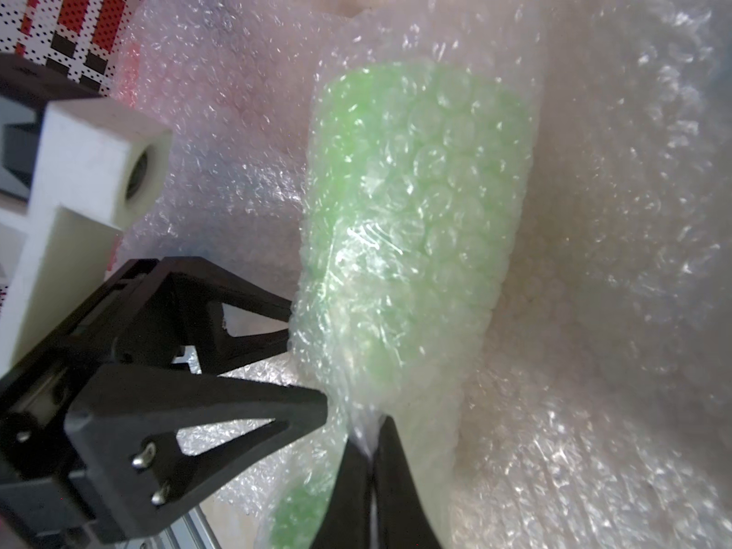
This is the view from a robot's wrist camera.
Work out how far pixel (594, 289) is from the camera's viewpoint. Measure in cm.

13.5 centimeters

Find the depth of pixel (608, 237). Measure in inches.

5.3 inches

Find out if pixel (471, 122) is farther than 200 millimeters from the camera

no

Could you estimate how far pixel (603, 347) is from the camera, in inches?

5.1 inches

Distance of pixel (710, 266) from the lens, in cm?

11.7 centimeters

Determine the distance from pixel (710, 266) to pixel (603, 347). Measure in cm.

4.7 centimeters

